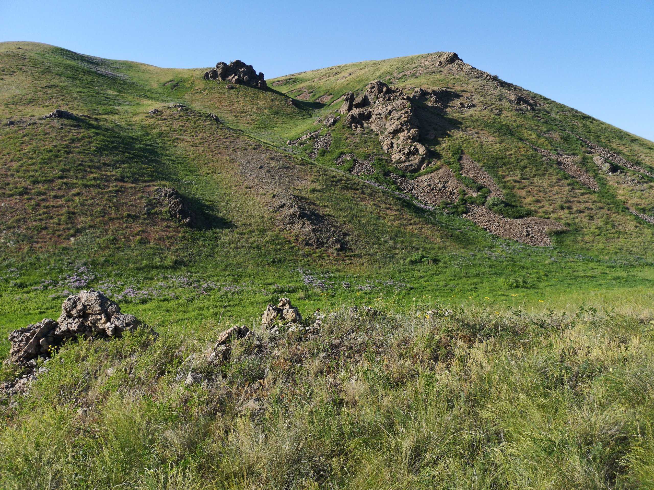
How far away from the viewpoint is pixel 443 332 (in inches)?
308

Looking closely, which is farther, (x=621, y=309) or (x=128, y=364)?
(x=621, y=309)

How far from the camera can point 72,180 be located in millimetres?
25344

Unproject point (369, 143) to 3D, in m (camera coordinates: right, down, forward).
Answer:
(6.39, -15.39, 48.25)

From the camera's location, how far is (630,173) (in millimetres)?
40500

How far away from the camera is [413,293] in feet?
61.9

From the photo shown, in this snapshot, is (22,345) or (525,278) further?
(525,278)

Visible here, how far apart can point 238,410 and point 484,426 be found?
386cm

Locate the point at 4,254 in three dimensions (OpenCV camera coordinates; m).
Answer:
(-18.20, 0.53, 17.92)

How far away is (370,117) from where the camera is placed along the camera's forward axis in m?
51.9

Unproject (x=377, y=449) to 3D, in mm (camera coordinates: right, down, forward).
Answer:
(677, 2726, 4238)

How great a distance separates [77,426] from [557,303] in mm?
17253

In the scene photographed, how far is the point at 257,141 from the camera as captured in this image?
43.1m

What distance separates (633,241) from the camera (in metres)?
30.5

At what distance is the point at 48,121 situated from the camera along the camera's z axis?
3259cm

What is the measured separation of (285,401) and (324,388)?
28.3 inches

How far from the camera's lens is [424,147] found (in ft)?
147

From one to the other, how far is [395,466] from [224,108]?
70.8 m

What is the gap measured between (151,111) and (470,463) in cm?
5387

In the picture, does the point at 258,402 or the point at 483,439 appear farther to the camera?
the point at 258,402

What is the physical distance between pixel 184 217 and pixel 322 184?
14.5 metres

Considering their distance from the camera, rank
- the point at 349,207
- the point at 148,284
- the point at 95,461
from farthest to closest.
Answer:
1. the point at 349,207
2. the point at 148,284
3. the point at 95,461

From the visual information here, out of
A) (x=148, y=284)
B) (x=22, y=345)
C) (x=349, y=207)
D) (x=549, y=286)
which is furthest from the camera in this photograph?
(x=349, y=207)
